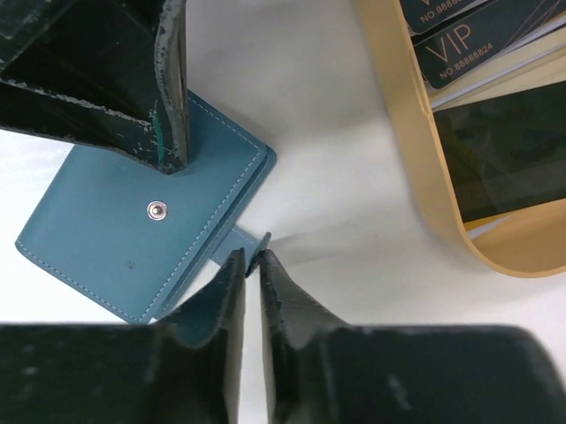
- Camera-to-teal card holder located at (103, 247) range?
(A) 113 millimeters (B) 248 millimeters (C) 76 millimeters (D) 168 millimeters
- D
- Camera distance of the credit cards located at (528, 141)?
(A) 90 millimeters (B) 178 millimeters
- B
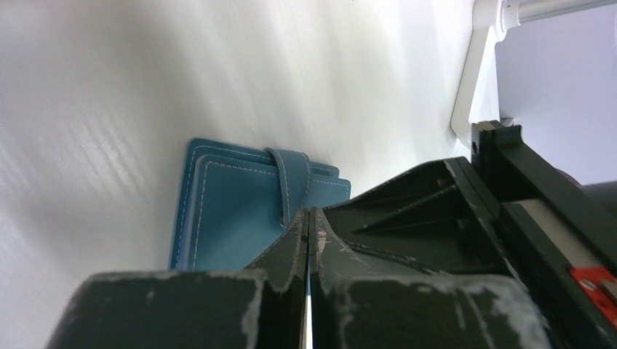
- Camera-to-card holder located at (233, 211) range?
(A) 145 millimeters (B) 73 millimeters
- A
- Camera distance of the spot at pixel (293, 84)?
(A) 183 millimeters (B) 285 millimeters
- A
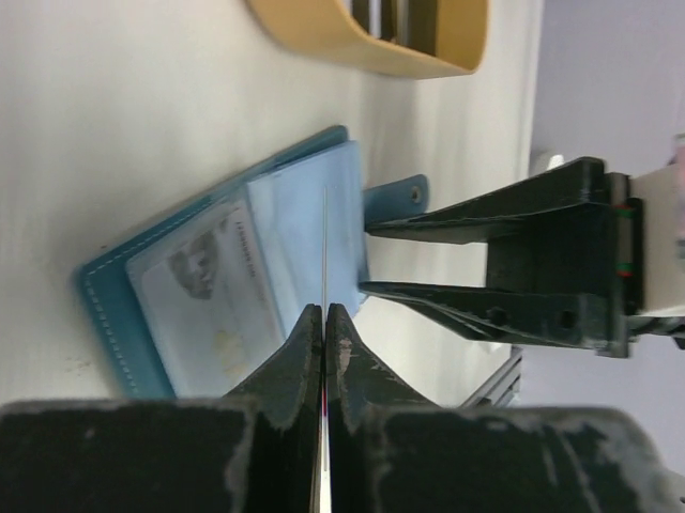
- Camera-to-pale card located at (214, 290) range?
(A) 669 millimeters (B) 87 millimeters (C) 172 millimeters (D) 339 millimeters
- C
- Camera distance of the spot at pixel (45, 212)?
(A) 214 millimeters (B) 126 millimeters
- B
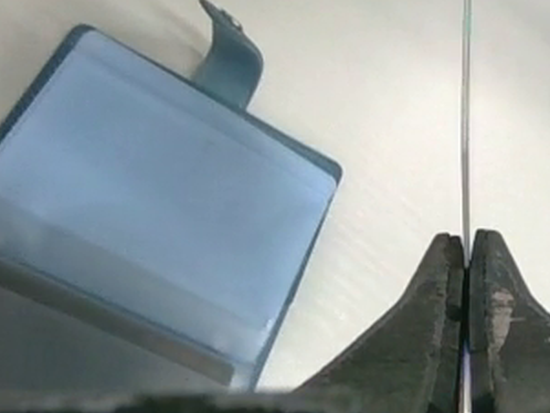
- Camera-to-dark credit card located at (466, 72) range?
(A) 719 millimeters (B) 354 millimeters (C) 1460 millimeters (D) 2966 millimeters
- B
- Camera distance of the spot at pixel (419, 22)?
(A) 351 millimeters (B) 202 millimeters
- A
